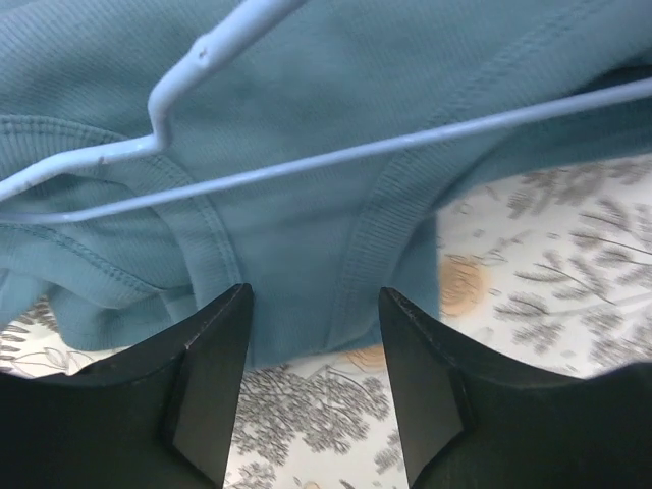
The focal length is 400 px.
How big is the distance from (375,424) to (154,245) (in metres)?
0.14

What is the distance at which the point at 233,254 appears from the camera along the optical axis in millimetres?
147

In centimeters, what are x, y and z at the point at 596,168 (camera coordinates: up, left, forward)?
(3.7, -12.8, 18.2)

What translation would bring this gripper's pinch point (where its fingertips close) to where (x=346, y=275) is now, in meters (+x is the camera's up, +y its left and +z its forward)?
(0.008, -0.012, 0.002)

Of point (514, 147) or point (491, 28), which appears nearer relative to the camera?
point (491, 28)

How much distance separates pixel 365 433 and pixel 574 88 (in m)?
0.17

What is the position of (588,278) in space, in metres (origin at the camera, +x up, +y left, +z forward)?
(-0.015, -0.130, 0.190)

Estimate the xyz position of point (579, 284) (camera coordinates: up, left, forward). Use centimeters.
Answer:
(-1.8, -12.6, 19.0)

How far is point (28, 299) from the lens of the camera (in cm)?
15.2

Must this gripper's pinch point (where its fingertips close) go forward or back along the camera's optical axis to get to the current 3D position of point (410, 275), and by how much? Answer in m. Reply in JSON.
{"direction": "forward", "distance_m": 0.024}

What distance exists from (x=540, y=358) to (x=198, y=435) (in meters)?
0.17

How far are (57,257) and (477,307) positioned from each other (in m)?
0.18

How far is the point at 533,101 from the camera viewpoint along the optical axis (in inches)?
4.36

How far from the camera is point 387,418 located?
0.20 metres

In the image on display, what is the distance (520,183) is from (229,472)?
19.9cm

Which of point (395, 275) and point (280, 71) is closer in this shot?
point (280, 71)

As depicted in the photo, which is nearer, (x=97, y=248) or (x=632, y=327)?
(x=97, y=248)

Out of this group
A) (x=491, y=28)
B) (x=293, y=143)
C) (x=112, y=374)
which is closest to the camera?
(x=112, y=374)

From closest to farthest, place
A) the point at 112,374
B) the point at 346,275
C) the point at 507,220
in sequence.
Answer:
the point at 112,374 < the point at 346,275 < the point at 507,220

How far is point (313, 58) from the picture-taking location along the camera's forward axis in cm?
11.1

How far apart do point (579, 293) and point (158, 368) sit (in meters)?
0.20

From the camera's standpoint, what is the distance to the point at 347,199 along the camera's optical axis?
0.446ft

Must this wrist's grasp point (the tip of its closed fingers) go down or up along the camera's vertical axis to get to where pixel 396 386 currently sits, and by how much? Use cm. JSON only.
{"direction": "down", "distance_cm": 2.5}

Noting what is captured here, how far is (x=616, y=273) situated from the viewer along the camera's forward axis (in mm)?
190

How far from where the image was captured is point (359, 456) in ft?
0.66

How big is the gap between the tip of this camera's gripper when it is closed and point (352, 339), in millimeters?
40

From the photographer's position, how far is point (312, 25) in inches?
4.17
